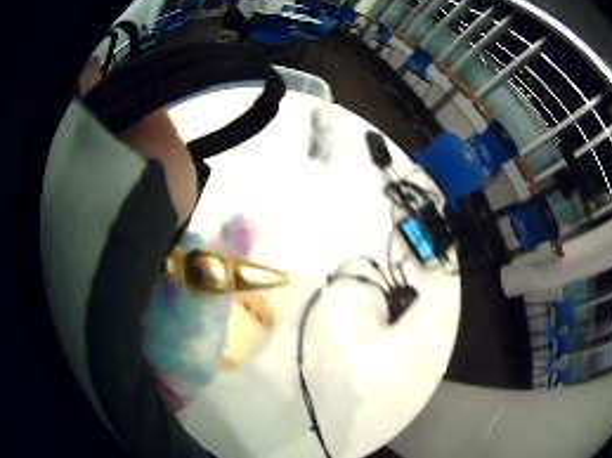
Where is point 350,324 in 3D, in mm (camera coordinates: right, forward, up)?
(75, 323, -177)

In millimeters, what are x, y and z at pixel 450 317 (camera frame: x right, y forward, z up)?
(328, 341, -224)

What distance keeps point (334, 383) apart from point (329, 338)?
9.1 centimetres

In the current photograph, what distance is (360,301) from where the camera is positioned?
1.119 feet

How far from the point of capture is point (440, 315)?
1.123ft

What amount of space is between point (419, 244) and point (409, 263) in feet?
0.181

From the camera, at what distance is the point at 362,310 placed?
335mm

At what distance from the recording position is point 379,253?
38.2cm

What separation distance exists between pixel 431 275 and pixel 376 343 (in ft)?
0.675

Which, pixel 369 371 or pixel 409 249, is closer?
pixel 369 371

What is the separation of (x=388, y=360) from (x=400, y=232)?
0.283 metres

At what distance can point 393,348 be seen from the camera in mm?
308

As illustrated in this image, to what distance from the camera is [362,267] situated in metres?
0.366

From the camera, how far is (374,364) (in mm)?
294

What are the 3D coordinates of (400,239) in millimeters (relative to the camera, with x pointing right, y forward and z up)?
(211, 401, -27)

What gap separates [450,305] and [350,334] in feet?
0.864

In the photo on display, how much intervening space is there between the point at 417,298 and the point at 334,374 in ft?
0.754

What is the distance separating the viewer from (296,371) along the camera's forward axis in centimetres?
28.1

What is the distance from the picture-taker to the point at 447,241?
390mm
